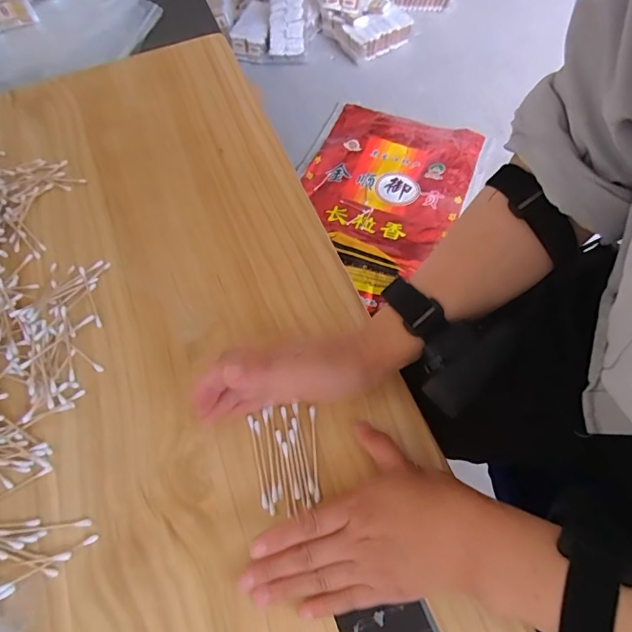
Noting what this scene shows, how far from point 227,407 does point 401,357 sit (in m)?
0.142

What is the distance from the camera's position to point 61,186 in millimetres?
500

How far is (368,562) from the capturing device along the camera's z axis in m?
0.289

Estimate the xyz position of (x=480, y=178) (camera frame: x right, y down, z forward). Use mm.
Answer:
(436, -369, 1133)

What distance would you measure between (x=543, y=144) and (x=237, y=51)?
1401 millimetres

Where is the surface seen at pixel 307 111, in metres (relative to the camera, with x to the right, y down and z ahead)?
(-0.026, -0.608, 1.263)

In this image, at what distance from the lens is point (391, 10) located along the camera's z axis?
136.5cm

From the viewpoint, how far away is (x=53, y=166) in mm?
513

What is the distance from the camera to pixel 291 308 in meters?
0.401

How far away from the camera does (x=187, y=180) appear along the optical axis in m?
0.494

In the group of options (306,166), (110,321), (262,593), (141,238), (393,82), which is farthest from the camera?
(393,82)

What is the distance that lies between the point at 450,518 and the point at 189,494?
19.6cm

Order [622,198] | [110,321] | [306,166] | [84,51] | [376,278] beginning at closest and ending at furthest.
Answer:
[622,198]
[110,321]
[84,51]
[376,278]
[306,166]

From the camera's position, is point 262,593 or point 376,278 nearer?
point 262,593

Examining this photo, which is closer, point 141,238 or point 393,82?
point 141,238

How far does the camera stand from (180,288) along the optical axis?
0.428m

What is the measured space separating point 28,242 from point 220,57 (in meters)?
0.342

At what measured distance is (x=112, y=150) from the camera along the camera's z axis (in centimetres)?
51.5

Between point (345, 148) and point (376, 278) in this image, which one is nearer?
point (376, 278)

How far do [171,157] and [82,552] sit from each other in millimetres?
403

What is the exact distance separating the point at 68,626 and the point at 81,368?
190 millimetres

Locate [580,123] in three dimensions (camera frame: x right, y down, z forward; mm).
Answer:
(154, -113, 248)

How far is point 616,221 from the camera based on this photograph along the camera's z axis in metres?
0.265
